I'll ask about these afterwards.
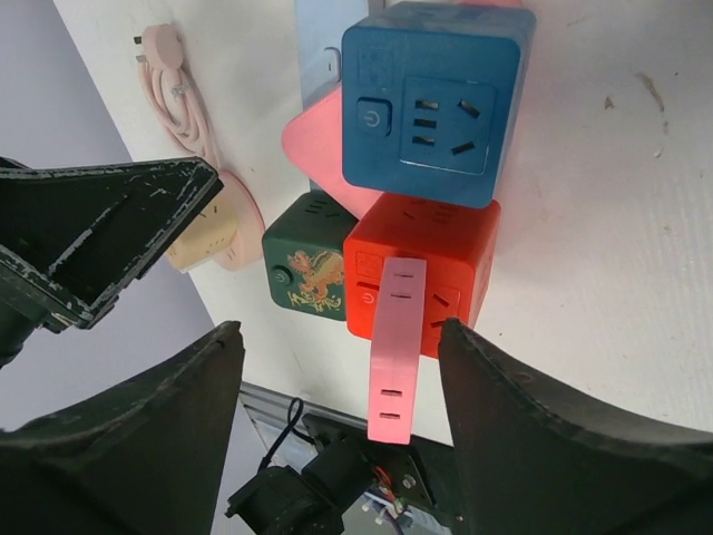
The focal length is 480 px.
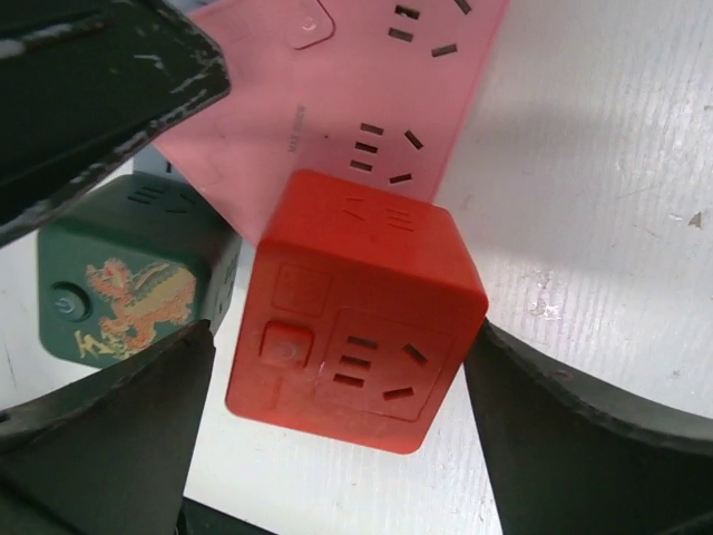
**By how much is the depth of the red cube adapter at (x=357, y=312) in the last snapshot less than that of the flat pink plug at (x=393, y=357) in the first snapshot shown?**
4.8 centimetres

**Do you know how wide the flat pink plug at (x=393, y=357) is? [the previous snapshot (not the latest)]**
1.7 centimetres

